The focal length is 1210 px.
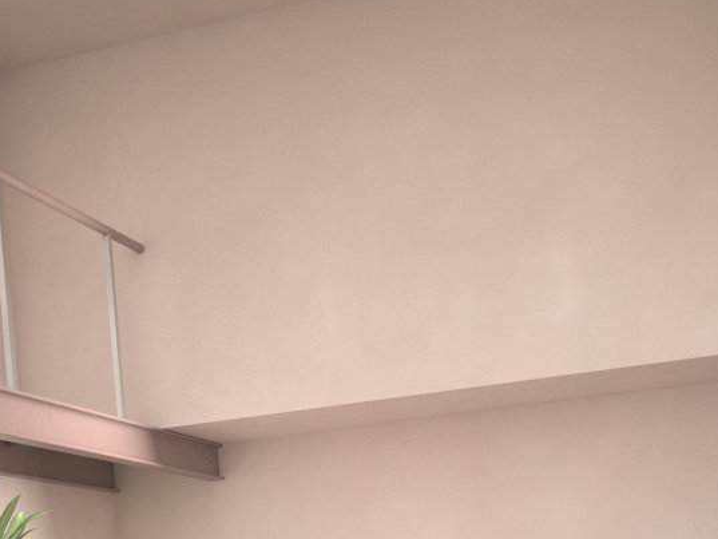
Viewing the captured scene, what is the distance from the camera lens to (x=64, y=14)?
683cm

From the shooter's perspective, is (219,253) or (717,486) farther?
(219,253)

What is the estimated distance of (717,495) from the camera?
6112mm

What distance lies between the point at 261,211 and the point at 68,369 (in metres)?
1.36

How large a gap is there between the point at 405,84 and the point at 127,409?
7.14ft

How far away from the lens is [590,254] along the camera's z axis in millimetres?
5966

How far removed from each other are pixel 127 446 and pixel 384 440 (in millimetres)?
1426

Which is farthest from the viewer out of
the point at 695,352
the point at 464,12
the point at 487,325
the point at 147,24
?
the point at 147,24

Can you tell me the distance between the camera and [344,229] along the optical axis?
6.45 m

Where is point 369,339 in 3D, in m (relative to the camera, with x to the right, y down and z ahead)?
(0.05, 0.34, 6.26)

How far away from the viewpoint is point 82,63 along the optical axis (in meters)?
7.22

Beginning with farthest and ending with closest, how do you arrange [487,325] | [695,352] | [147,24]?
1. [147,24]
2. [487,325]
3. [695,352]

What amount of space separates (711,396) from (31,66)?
406 cm

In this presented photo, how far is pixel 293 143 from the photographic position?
21.8 ft

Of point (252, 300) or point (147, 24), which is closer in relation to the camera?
point (252, 300)

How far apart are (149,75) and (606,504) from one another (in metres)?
3.28

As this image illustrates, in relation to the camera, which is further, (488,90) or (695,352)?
(488,90)

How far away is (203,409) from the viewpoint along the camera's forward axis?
6492 millimetres

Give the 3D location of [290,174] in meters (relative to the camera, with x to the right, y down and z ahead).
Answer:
(-0.34, -0.45, 6.62)

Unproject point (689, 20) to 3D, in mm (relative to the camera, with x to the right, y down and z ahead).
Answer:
(1528, -1102, 6078)

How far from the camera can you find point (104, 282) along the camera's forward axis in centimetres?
687

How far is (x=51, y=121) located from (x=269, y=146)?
130 cm

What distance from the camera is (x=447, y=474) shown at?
262 inches
